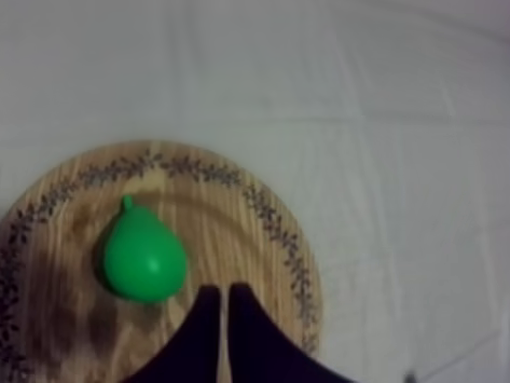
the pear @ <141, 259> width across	7.3 centimetres.
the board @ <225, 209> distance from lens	40.4 centimetres.
